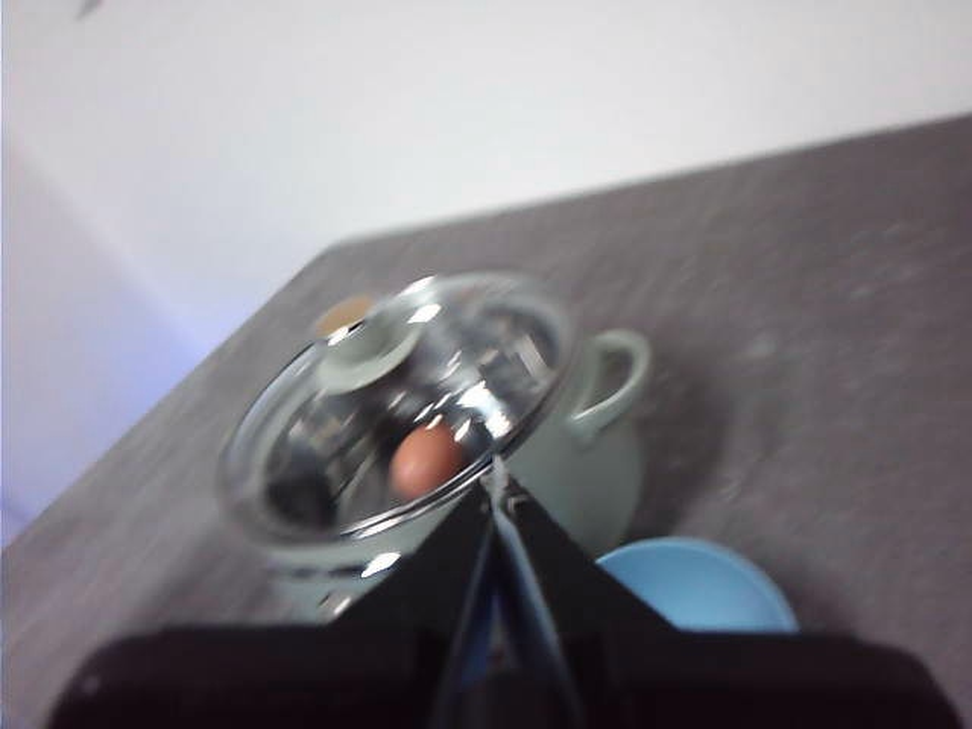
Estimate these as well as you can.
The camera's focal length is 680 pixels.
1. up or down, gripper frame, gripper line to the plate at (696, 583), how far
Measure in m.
down 0.156 meters
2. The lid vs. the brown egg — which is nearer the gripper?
the brown egg
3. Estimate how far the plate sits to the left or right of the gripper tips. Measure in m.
right 0.100 meters
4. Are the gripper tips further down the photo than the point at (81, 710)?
no
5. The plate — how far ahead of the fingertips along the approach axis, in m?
~0.165 meters
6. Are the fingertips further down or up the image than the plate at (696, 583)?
up
